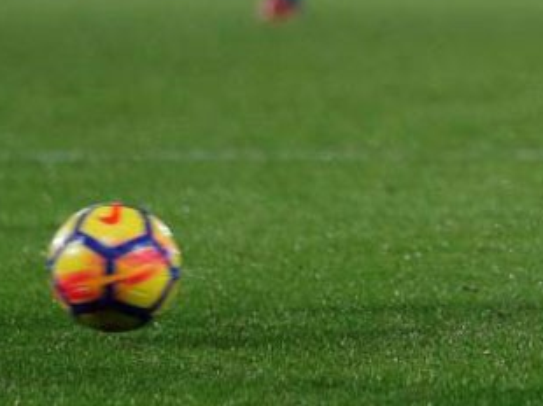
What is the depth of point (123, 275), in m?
9.922
